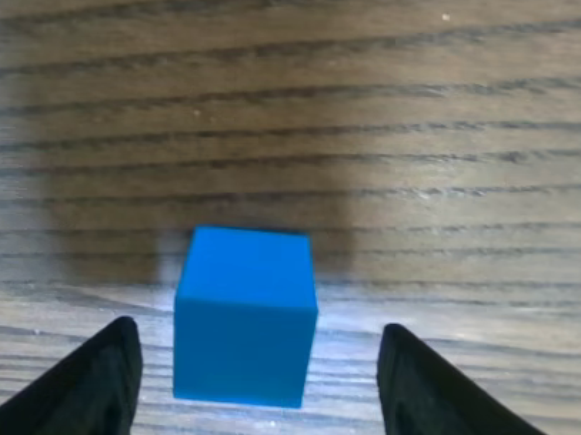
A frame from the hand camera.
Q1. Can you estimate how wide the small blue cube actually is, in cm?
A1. 2.4 cm

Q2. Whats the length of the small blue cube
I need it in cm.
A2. 3.5 cm

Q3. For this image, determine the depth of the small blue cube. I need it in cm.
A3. 8.2 cm

